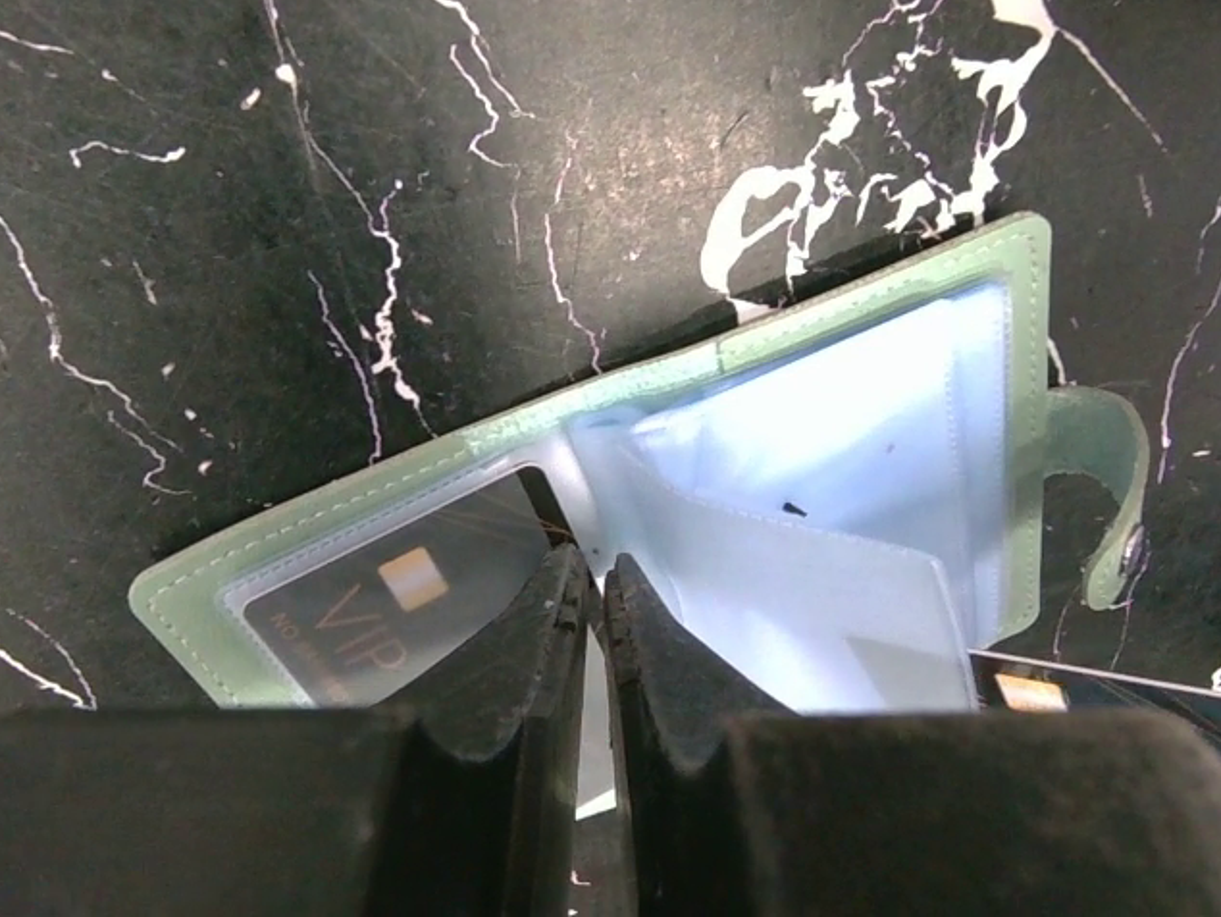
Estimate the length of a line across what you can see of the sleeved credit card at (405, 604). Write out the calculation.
Real span ≈ 5.2 cm
Edges: (284, 664), (545, 536)
Span in the image = sqrt((545 - 284)^2 + (664 - 536)^2) = 291 px
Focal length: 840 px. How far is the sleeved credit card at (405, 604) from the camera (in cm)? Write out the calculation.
Depth = focal length * real span / span in the image = 840 * 5.2 / 291 = 15.0 cm
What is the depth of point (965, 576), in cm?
17.4
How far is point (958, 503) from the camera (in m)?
0.16
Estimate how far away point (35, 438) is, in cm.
11.9
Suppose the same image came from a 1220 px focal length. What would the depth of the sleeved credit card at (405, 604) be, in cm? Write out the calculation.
Depth = focal length * real span / span in the image = 1220 * 5.2 / 291 = 21.8 cm
